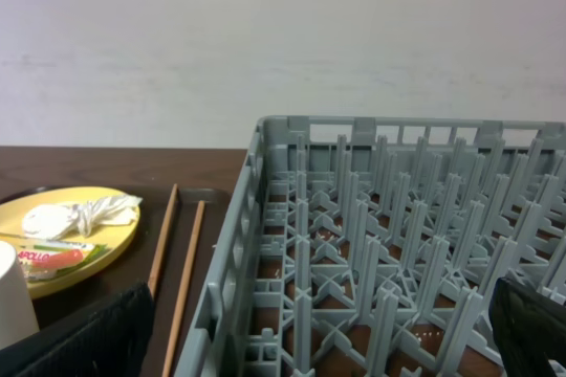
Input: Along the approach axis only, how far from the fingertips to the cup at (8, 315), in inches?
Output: about 3.9 in
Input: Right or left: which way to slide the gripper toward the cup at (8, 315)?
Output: left
